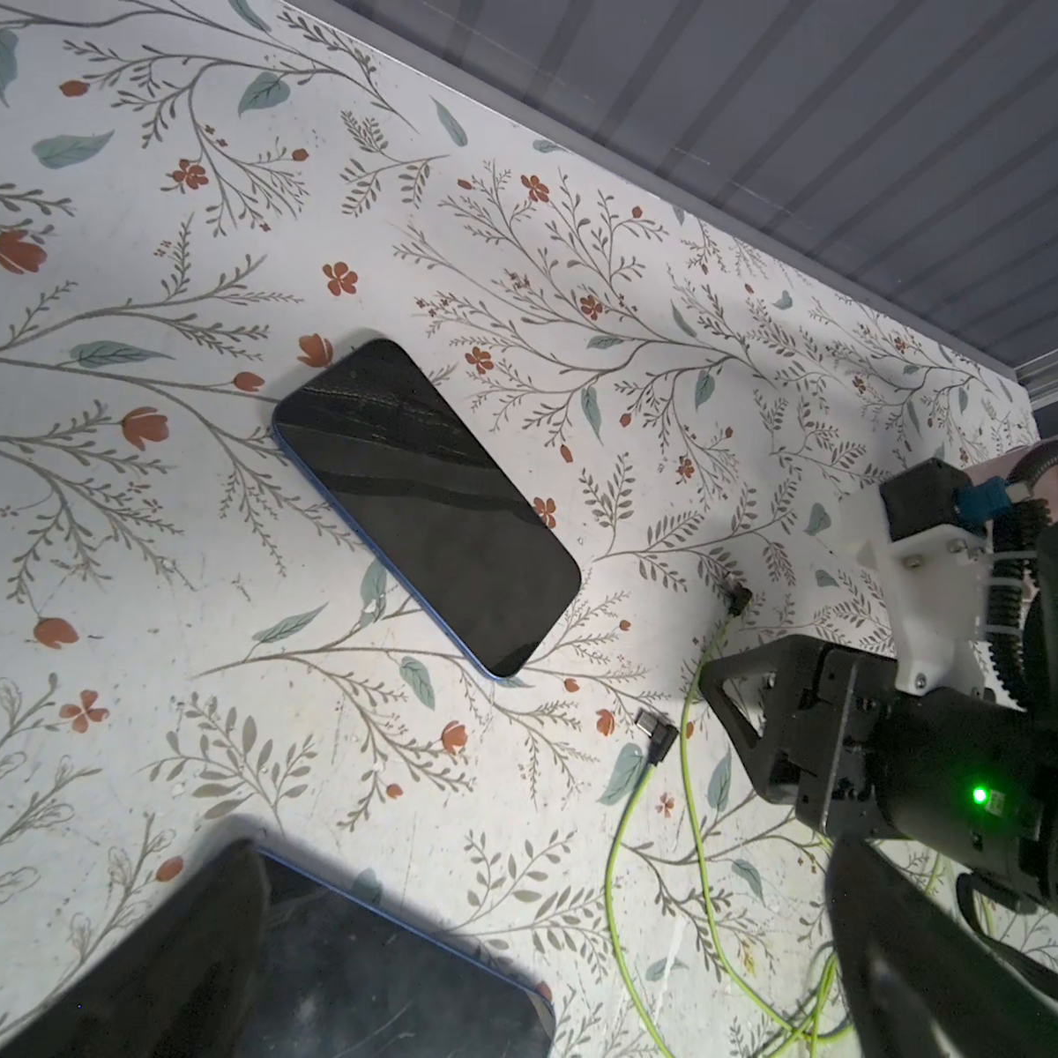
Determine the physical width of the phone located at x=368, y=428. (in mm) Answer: about 70 millimeters
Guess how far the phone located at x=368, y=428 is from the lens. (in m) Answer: about 0.258 meters
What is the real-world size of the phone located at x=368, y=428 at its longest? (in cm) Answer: about 14.7 centimeters
